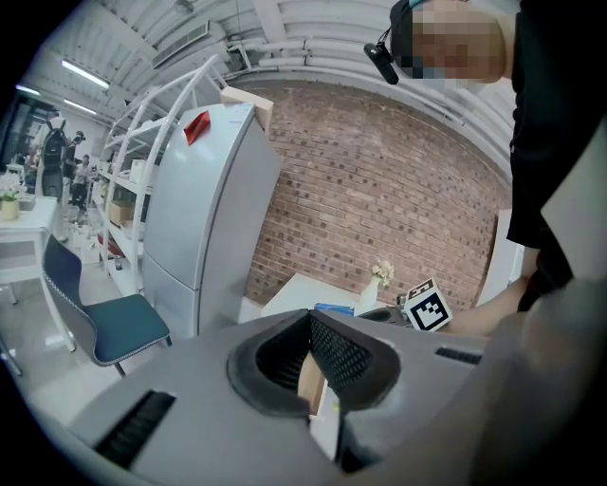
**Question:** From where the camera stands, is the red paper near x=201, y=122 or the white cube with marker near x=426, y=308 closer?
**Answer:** white cube with marker

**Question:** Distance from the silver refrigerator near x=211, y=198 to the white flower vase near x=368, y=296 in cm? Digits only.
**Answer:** 95.3

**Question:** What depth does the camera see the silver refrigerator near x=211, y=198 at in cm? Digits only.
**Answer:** 47.9

